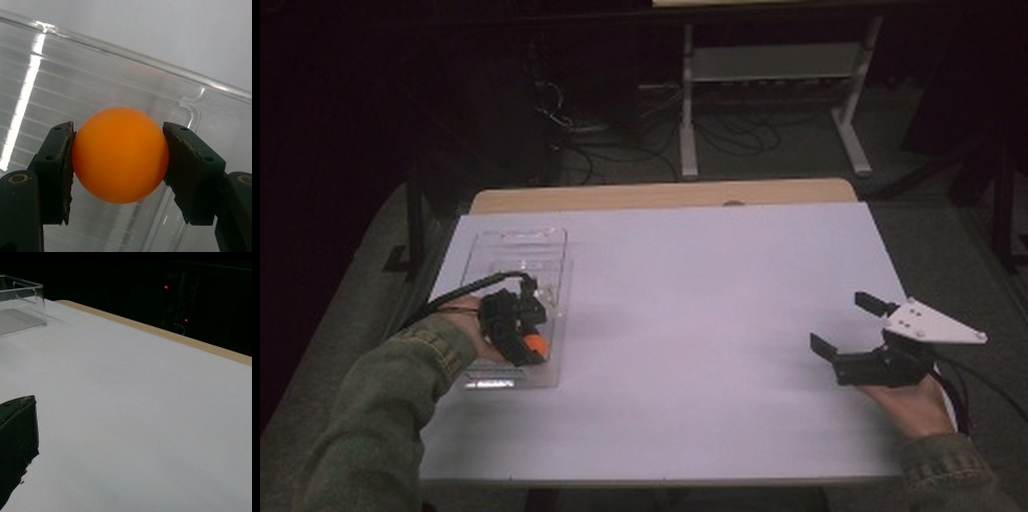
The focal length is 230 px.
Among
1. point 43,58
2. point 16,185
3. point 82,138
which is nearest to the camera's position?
point 16,185

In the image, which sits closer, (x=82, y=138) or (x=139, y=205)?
(x=82, y=138)

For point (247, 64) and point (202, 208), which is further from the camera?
point (247, 64)

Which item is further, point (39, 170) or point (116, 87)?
point (116, 87)

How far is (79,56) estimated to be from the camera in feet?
0.44

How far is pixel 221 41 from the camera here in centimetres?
13.9

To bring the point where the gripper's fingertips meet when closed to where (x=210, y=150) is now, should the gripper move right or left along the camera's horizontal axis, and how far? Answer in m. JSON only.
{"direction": "right", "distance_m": 0.032}

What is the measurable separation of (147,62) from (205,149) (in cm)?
7.5

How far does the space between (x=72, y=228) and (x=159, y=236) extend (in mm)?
59

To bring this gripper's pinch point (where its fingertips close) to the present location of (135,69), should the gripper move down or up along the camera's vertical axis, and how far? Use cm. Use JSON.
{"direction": "up", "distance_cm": 4.0}

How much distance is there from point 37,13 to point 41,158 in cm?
10.1

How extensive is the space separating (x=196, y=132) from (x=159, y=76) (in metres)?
0.04

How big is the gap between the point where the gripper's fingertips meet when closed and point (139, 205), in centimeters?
6.1

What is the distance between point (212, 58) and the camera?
0.14m

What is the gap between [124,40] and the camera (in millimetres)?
135

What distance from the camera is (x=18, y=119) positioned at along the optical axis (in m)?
0.14

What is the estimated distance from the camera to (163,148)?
89 mm

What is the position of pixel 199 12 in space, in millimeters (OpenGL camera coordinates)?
(42, 65, -136)

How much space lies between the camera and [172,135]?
0.09 metres

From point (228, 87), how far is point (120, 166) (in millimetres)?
96

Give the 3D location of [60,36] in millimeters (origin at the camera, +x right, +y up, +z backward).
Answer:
(-40, 54, -132)

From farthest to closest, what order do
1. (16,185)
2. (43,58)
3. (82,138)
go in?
(43,58) → (82,138) → (16,185)

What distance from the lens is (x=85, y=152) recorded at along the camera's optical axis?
82 millimetres

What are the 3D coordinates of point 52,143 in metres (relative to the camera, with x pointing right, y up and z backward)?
(-0.027, -0.006, -0.081)

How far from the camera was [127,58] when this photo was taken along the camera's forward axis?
0.449 feet

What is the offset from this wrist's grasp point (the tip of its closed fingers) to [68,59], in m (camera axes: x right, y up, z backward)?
(-0.031, 0.047, -0.022)

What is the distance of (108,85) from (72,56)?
28 millimetres
